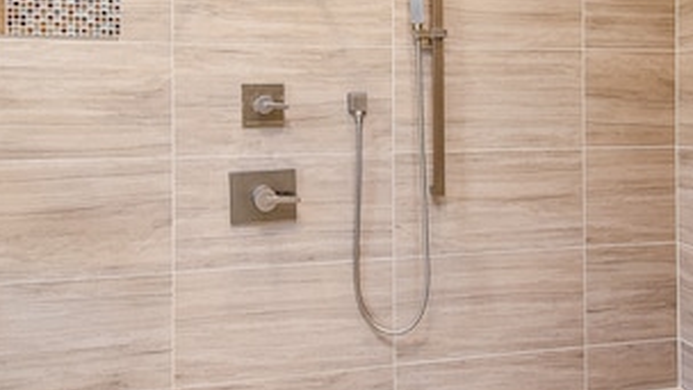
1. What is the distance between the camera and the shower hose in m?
1.92 meters.
